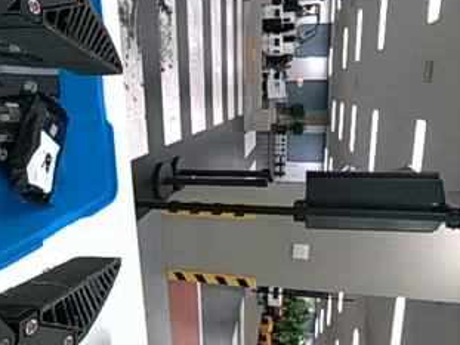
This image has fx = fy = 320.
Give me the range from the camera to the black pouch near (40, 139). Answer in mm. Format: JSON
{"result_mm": 389}
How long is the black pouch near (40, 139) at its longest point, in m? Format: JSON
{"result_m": 0.13}
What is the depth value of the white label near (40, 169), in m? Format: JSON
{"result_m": 0.39}
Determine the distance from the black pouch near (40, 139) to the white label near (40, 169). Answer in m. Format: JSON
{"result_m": 0.04}
